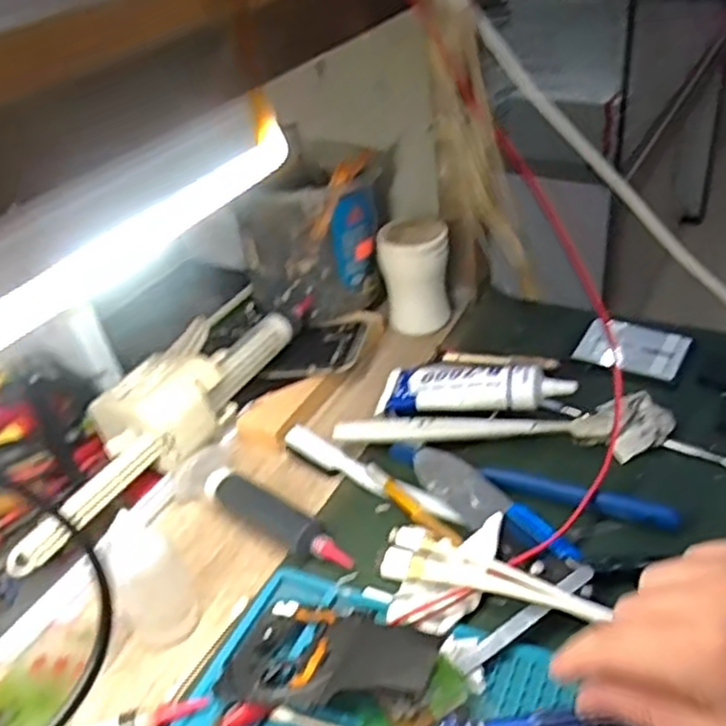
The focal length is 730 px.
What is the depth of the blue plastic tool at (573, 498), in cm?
44.1
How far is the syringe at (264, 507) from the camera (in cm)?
44.6
